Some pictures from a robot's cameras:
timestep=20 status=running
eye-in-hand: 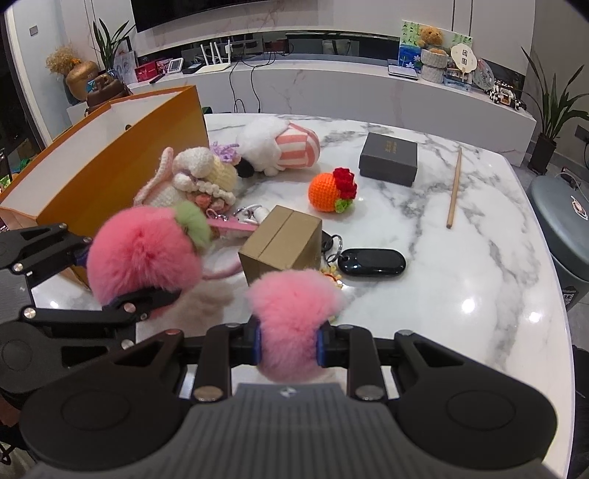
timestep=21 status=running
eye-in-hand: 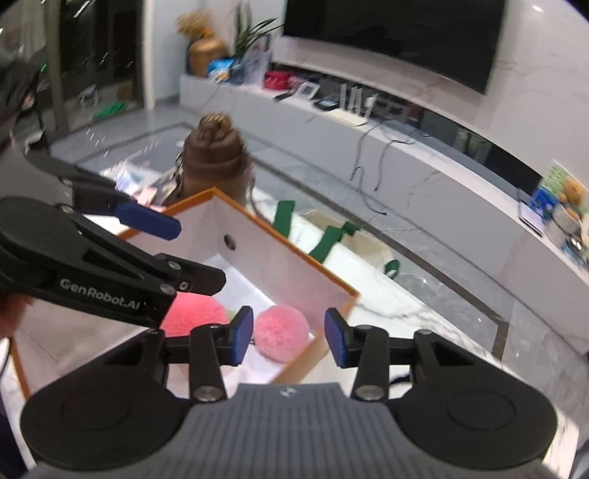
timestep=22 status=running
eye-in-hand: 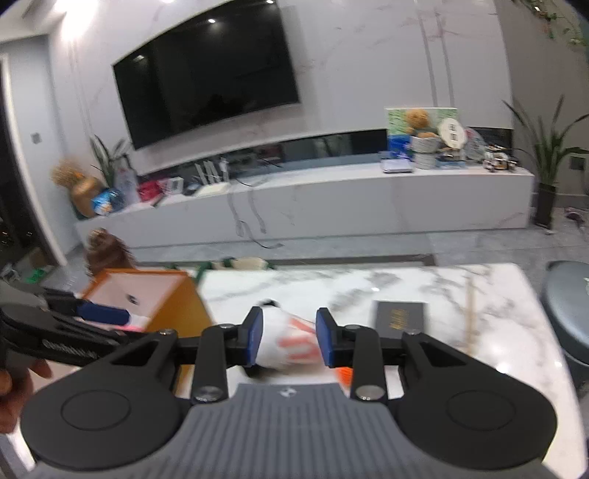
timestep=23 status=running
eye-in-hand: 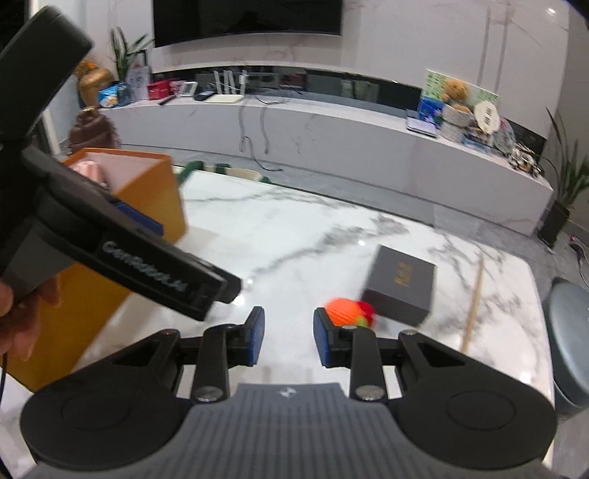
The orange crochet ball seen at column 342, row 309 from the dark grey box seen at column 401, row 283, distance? 0.076 meters
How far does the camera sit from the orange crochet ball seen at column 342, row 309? 0.240 meters
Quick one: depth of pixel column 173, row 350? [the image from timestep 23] 0.078 meters
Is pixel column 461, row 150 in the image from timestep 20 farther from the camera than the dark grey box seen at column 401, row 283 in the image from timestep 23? Yes
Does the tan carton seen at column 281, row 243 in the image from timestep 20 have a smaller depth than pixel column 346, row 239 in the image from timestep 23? Yes
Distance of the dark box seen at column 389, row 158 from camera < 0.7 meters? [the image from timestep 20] Yes
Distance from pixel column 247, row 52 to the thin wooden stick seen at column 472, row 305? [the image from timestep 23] 1.611 meters
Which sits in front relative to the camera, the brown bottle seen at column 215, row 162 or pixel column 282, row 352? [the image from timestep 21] Pixel column 282, row 352
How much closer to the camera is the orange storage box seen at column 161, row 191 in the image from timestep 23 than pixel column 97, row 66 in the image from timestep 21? 1.751 meters
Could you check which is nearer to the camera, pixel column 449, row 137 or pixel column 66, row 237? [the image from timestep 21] Pixel column 66, row 237
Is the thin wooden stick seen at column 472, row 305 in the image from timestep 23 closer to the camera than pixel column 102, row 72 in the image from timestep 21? Yes
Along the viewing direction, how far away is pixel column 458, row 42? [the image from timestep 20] 0.911 meters
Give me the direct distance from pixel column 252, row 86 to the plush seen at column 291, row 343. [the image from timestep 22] 1.362 meters
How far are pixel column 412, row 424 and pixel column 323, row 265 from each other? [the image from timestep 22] 1.209 meters
